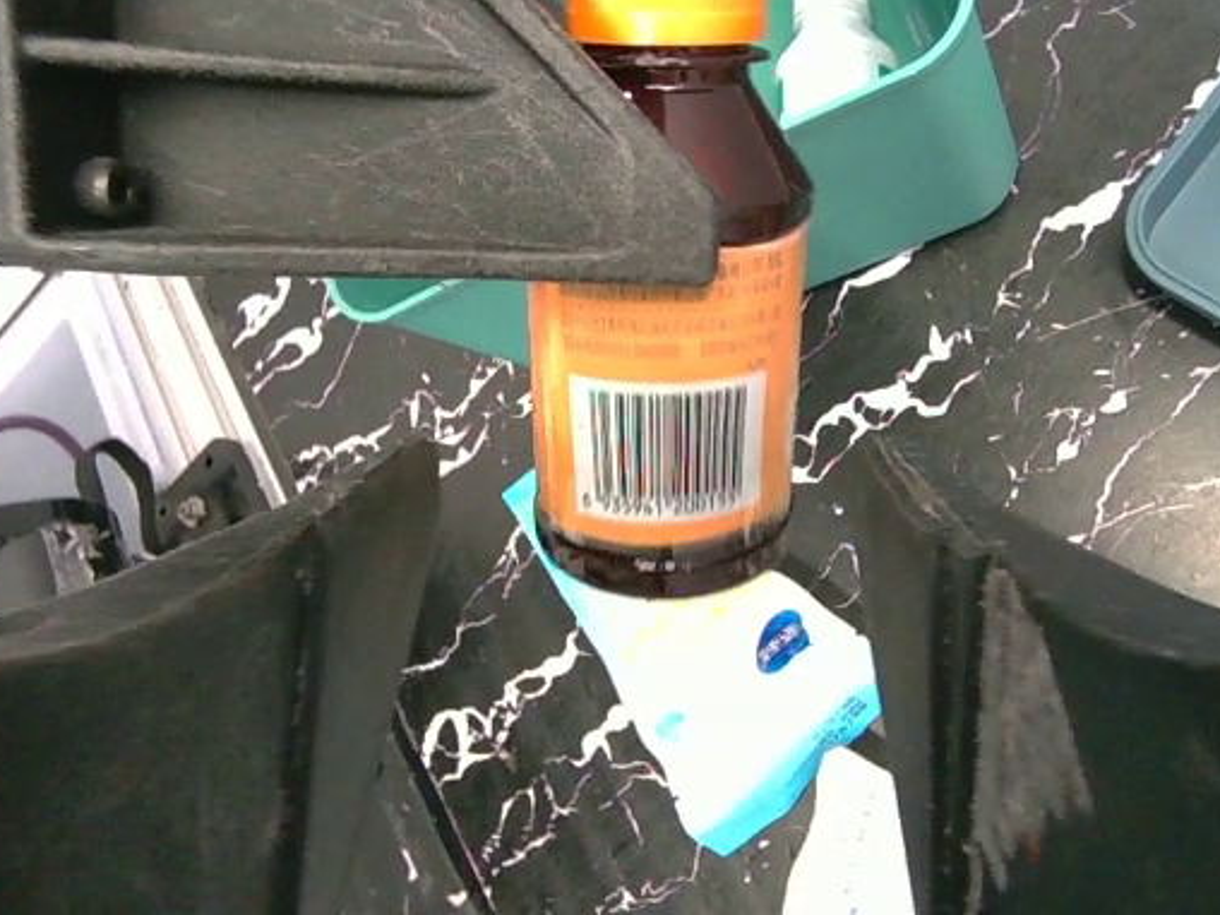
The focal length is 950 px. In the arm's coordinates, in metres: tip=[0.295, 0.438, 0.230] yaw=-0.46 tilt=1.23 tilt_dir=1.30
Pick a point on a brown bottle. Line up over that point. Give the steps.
Brown bottle: at (664, 385)
Where the gripper would land: (644, 453)
Offset right in the picture ≈ 0.012 m
Offset up in the picture ≈ 0.006 m
Picture right, in the arm's axes = (cos(yaw), sin(yaw)) = (cos(-0.46), sin(-0.46)) = (0.896, -0.444)
Picture up, in the arm's axes = (-sin(yaw), cos(yaw)) = (0.444, 0.896)
Move = offset right · picture right + offset up · picture up = 0.012 · (0.896, -0.444) + 0.006 · (0.444, 0.896) = (0.013, 0.000) m
New position = tip + move = (0.295, 0.438) + (0.013, 0.000) = (0.308, 0.438) m
Length of the move = √(0.013² + 0.000²) = 0.013 m
Lined up before the move (within 0.02 m)? 0.013 < 0.02, so yes
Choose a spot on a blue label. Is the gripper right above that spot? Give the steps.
Blue label: at (781, 640)
Where the gripper would land: (644, 453)
Offset right in the picture ≈ -0.049 m (measured parallel to the ground, though from here the point appears right of the landing spot)
Offset up in the picture ≈ -0.028 m
Picture right, in the arm's axes = (cos(yaw), sin(yaw)) = (cos(-0.46), sin(-0.46)) = (0.896, -0.444)
Picture up, in the arm's axes = (-sin(yaw), cos(yaw)) = (0.444, 0.896)
Move = offset right · picture right + offset up · picture up = -0.049 · (0.896, -0.444) + (-0.028) · (0.444, 0.896) = (-0.056, -0.003) m
New position = tip + move = (0.295, 0.438) + (-0.056, -0.003) = (0.239, 0.435) m
Length of the move = √((-0.056)² + (-0.003)²) = 0.056 m
Lined up (within 0.02 m)? 0.056 ≥ 0.02, so no
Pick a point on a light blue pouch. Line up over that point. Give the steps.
Light blue pouch: at (750, 680)
Where the gripper would land: (644, 453)
Offset right in the picture ≈ -0.061 m (measured parallel to the ground, though from here the point appears right of the landing spot)
Offset up in the picture ≈ -0.040 m
Picture right, in the arm's axes = (cos(yaw), sin(yaw)) = (cos(-0.46), sin(-0.46)) = (0.896, -0.444)
Picture up, in the arm's axes = (-sin(yaw), cos(yaw)) = (0.444, 0.896)
Move = offset right · picture right + offset up · picture up = -0.061 · (0.896, -0.444) + (-0.040) · (0.444, 0.896) = (-0.072, -0.009) m
New position = tip + move = (0.295, 0.438) + (-0.072, -0.009) = (0.223, 0.429) m
Length of the move = √((-0.072)² + (-0.009)²) = 0.073 m
Lined up before the move (within 0.02 m)? 0.073 ≥ 0.02, so no
